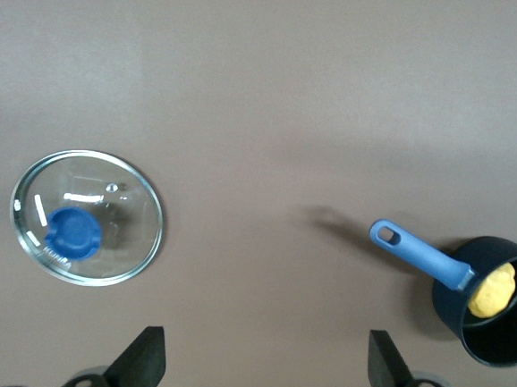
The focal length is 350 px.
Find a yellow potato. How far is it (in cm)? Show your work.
Location: (492, 297)
Edge pixels: (475, 316), (514, 271)
Size in the image = √((514 - 475)² + (316 - 271)²) = 60 px
Real size ≈ 8.4 cm
Distance from the camera = focal length × real size / size in the image = 350 × 8.4 / 60 = 49.0 cm
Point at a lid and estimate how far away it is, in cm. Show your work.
Location: (88, 214)
Edge pixels: (12, 218), (162, 218)
Size in the image = 162 - 12 = 150 px
Real size ≈ 17.3 cm
Distance from the camera = focal length × real size / size in the image = 350 × 17.3 / 150 = 40.4 cm
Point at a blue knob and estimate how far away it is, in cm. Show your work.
Location: (74, 231)
Edge pixels: (48, 230), (100, 237)
Size in the image = √((100 - 48)² + (237 - 230)²) = 52 px
Real size ≈ 5.5 cm
Distance from the camera = focal length × real size / size in the image = 350 × 5.5 / 52 = 37.0 cm
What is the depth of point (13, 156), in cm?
39.3
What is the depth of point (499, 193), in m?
0.491
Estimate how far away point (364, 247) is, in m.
0.487
